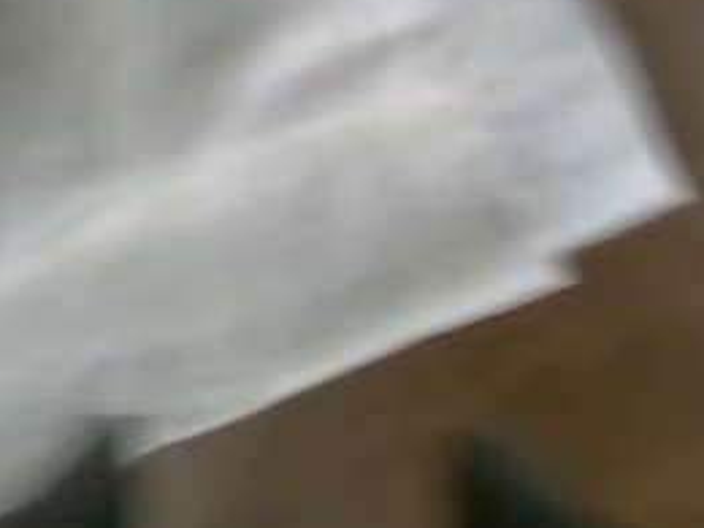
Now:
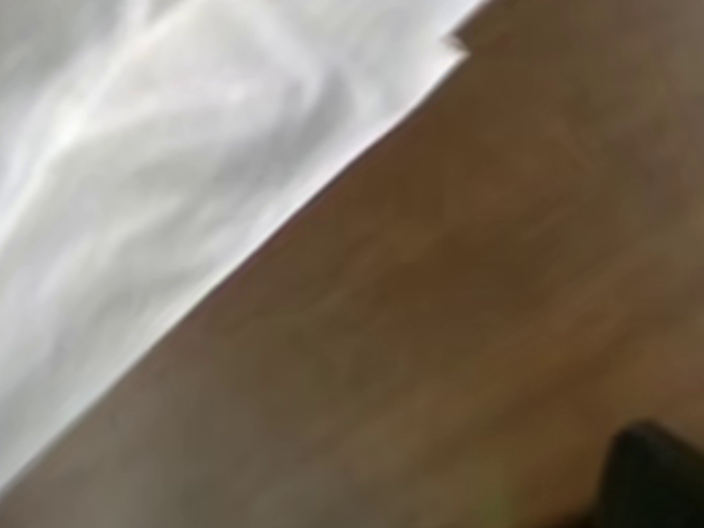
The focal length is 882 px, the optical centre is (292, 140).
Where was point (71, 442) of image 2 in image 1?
out of view
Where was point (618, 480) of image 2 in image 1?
on the gripper
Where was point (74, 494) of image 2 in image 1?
out of view
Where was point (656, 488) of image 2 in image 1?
on the gripper
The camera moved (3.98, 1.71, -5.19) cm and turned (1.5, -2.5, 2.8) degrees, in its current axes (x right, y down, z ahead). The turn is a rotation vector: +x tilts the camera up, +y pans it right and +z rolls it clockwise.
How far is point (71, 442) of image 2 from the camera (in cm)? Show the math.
In image 1: out of view, so can't triangulate
Depth ~ 30.4 cm
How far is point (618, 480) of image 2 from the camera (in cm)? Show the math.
In image 1: it moves with the camera, so can't triangulate
Depth ~ 9.1 cm
